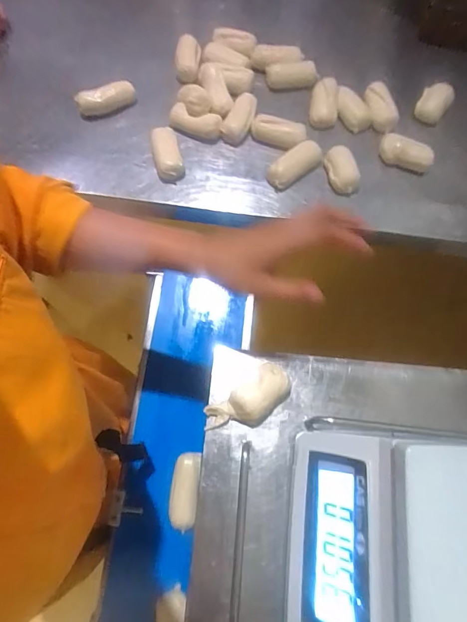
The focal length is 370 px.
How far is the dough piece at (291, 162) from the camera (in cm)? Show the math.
Endpoints: (269, 183), (319, 146)
Physical size ≈ 10.1 cm
Size in the image = √((319 - 269)² + (183 - 146)²) = 62 px
Depth = focal length · physical size / size in the image = 370 · 10.1 / 62 = 60.3 cm
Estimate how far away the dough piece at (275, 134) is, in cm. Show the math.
Endpoints: (251, 124), (306, 138)
Physical size ≈ 9.6 cm
Size in the image = √((306 - 251)² + (138 - 124)²) = 57 px
Depth = focal length · physical size / size in the image = 370 · 9.6 / 57 = 62.3 cm
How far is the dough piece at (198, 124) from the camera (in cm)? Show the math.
Endpoints: (169, 114), (220, 131)
Physical size ≈ 9.2 cm
Size in the image = √((220 - 169)² + (131 - 114)²) = 54 px
Depth = focal length · physical size / size in the image = 370 · 9.2 / 54 = 63.0 cm
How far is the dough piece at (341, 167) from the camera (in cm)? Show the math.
Endpoints: (334, 145), (349, 195)
Physical size ≈ 8.3 cm
Size in the image = √((349 - 334)² + (195 - 145)²) = 52 px
Depth = focal length · physical size / size in the image = 370 · 8.3 / 52 = 59.1 cm
